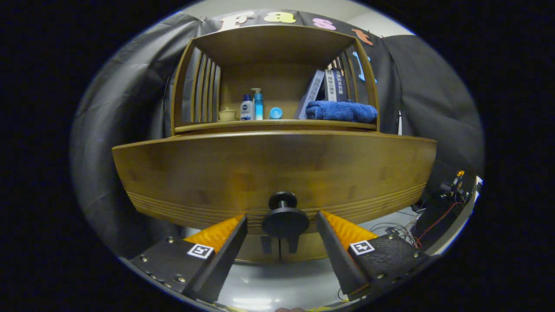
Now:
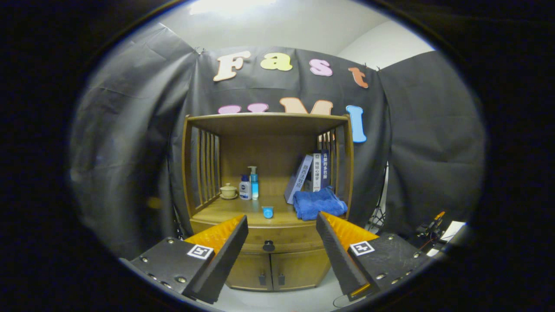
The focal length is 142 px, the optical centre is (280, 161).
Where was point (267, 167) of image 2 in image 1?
[273, 93]
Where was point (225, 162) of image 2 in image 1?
[225, 89]
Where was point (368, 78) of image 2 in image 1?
[372, 39]
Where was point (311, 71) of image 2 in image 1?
[314, 24]
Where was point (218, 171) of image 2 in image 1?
[217, 100]
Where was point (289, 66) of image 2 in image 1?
[293, 20]
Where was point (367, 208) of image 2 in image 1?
hidden
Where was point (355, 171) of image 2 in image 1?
hidden
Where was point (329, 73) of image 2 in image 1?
[333, 28]
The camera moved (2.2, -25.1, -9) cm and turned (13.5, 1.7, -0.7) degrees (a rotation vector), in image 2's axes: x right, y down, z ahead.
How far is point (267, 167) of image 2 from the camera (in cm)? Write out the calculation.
Same point in image 1: (273, 93)
Lens distortion: too large to triangulate
Depth by eye ≈ 74.1 cm
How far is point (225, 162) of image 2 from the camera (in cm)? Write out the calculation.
Same point in image 1: (225, 89)
Lens distortion: too large to triangulate
Depth by eye ≈ 72.0 cm
